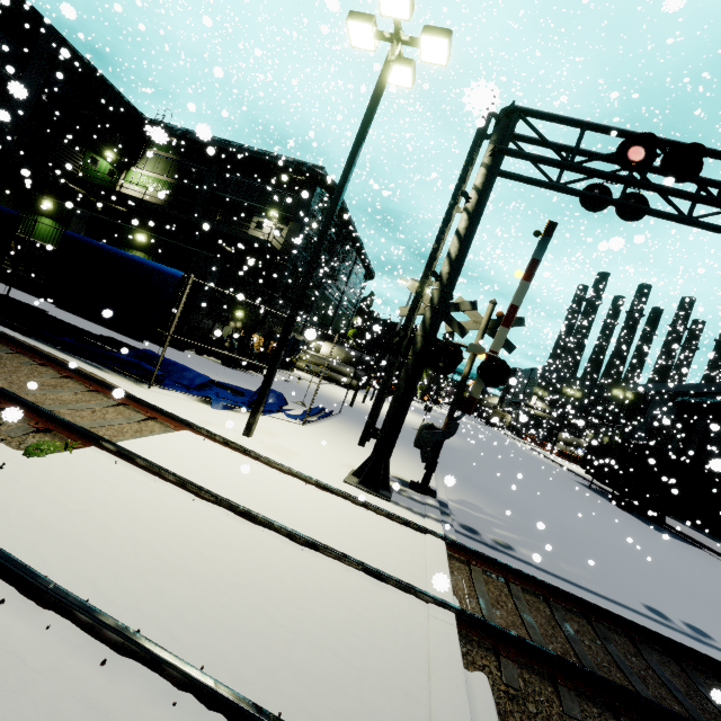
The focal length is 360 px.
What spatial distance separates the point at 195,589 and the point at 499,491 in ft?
43.1

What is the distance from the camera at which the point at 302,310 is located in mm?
32688

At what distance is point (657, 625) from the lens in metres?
7.05

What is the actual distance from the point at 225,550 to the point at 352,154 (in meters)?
8.08

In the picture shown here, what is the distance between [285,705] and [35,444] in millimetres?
4210

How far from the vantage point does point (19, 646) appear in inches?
90.3

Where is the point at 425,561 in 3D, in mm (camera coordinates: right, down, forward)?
(983, 3053, 5473)

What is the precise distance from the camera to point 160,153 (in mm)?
29016

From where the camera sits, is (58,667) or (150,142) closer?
(58,667)

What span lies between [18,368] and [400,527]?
316 inches

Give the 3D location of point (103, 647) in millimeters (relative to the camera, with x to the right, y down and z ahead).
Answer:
(-1775, 1977, 2486)

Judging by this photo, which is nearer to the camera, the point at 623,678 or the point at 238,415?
the point at 623,678

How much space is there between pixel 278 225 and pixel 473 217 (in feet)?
63.6

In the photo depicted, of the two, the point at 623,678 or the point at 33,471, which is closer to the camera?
the point at 33,471

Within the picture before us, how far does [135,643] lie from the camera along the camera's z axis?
8.10ft

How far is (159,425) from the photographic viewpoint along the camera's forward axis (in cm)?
718

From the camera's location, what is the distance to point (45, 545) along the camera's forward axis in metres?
3.13

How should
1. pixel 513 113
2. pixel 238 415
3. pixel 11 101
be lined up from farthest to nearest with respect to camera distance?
pixel 11 101 → pixel 238 415 → pixel 513 113

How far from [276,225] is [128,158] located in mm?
14263

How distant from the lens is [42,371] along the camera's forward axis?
7496mm

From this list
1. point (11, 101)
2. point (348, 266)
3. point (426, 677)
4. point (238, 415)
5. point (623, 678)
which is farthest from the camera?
point (348, 266)

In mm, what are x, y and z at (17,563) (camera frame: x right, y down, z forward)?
(-2576, 1527, 2707)

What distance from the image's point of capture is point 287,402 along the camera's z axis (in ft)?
46.9
